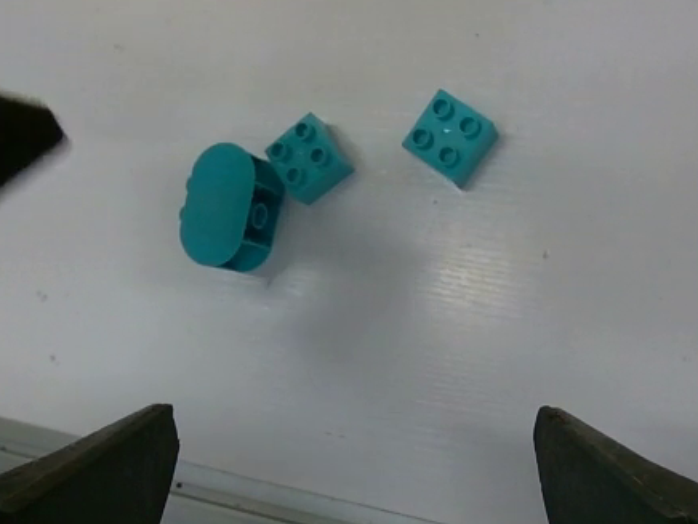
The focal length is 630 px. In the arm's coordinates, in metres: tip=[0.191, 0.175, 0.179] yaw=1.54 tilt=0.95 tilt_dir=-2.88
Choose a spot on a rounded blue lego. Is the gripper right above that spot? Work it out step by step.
Rounded blue lego: at (229, 212)
Spot straight below the gripper: (495, 389)
Offset right in the picture ≈ -0.126 m
Offset up in the picture ≈ 0.087 m
Picture right, in the arm's axes = (cos(yaw), sin(yaw)) = (cos(1.54), sin(1.54)) = (0.031, 1.000)
Picture up, in the arm's axes = (-sin(yaw), cos(yaw)) = (-1.000, 0.031)
Move = offset right × picture right + offset up × picture up = -0.126 × (0.031, 1.000) + 0.087 × (-1.000, 0.031) = (-0.091, -0.123) m
Goal = tip + move = (0.191, 0.175) + (-0.091, -0.123) = (0.100, 0.052) m
Length of the move = √((-0.091)² + (-0.123)²) = 0.153 m
Lined up (within 0.02 m)? 0.153 ≥ 0.02, so no
